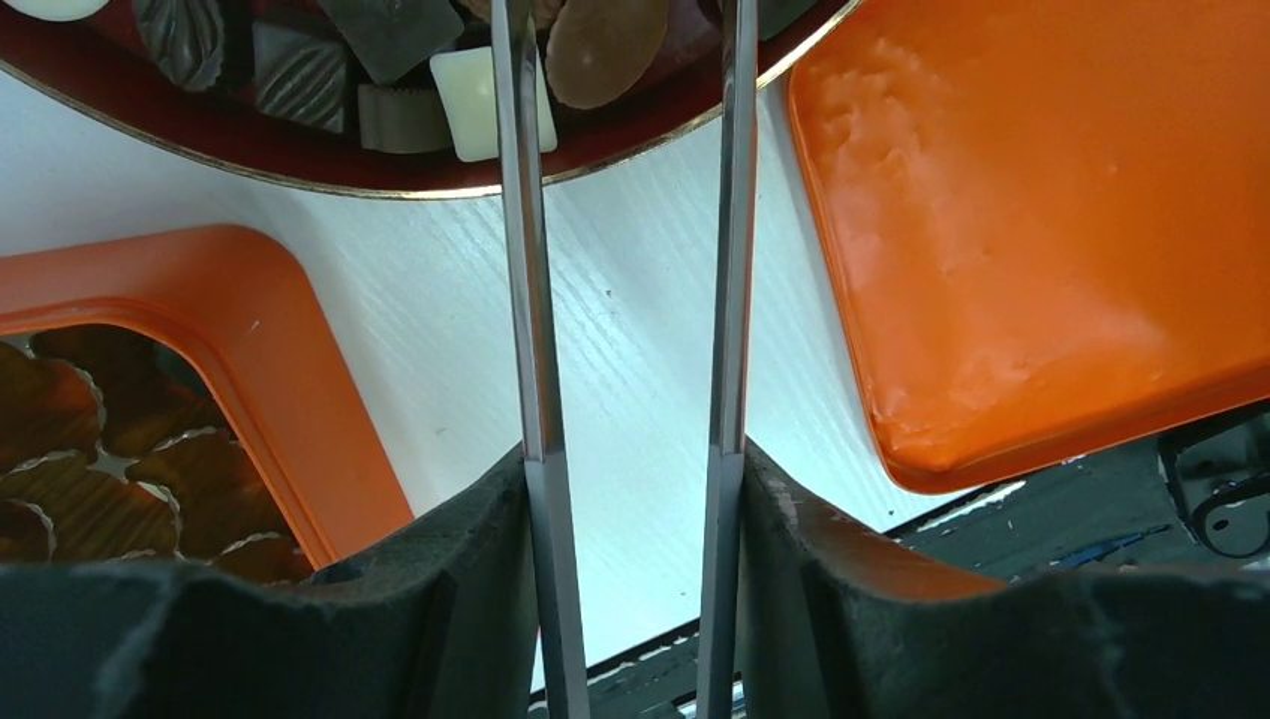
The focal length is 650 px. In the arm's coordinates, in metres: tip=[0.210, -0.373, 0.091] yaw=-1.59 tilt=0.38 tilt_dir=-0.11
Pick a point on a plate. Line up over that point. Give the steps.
Plate: pixel (1034, 225)
Going straight down, the gripper lands at: (629, 304)
Error right in the image ≈ 0.130 m
Error up in the image ≈ 0.028 m
Image right, in the arm's axes = (cos(yaw), sin(yaw)) = (cos(-1.59), sin(-1.59)) = (-0.019, -1.000)
Image up, in the arm's axes = (-sin(yaw), cos(yaw)) = (1.000, -0.019)
Move = error right × image right + error up × image up = 0.130 × (-0.019, -1.000) + 0.028 × (1.000, -0.019) = (0.026, -0.131) m
Target = tip + move = (0.210, -0.373) + (0.026, -0.131) = (0.236, -0.504) m
Length of the move = √(0.026² + (-0.131)²) = 0.134 m
Lined up already (within 0.02 m)? 0.134 ≥ 0.02, so no
